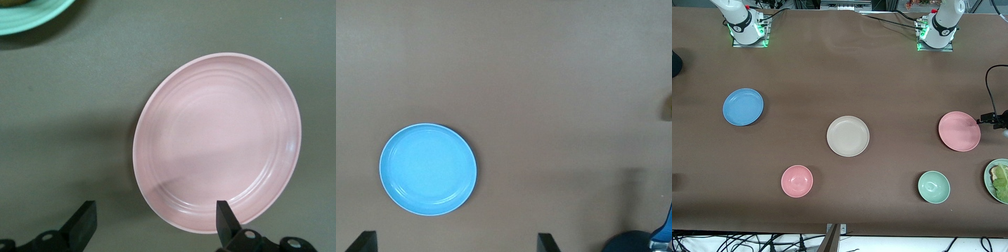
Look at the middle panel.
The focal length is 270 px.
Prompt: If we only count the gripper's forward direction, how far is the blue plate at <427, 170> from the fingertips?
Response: 40.7 centimetres along the approach axis.

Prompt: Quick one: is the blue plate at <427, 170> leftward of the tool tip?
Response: yes

